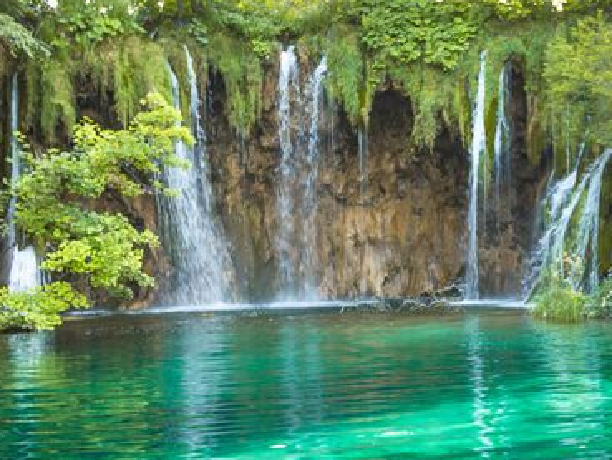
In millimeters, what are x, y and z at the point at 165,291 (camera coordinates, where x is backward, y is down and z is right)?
(-25344, 1393, -3108)

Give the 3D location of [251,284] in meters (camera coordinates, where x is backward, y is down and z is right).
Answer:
(-26.86, 1.34, -1.27)

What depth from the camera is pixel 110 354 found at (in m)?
12.0

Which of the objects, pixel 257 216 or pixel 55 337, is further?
pixel 257 216

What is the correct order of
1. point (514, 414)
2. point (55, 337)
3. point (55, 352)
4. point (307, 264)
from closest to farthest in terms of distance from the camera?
point (514, 414) < point (55, 352) < point (55, 337) < point (307, 264)

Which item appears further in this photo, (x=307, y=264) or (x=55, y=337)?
(x=307, y=264)

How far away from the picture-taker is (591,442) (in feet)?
16.6

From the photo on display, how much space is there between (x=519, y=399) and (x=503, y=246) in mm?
19168

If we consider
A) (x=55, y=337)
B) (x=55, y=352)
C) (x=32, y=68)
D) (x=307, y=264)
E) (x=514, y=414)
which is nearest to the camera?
(x=514, y=414)

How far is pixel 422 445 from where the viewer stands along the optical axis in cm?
525

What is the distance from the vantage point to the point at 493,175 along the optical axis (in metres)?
24.5

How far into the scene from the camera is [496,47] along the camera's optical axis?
79.7ft

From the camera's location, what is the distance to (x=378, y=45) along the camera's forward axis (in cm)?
2515

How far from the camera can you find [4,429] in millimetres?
6480

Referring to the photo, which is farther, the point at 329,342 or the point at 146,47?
the point at 146,47

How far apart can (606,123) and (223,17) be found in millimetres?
10392

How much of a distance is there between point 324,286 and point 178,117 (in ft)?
45.0

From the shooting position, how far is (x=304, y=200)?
26863 mm

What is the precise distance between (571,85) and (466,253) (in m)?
7.78

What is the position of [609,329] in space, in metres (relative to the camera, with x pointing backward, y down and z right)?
(-13.13, 1.27, 3.82)

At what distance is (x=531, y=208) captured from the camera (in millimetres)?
25737

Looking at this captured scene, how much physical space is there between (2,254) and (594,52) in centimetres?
1205

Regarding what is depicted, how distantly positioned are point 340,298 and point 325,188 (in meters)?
2.79
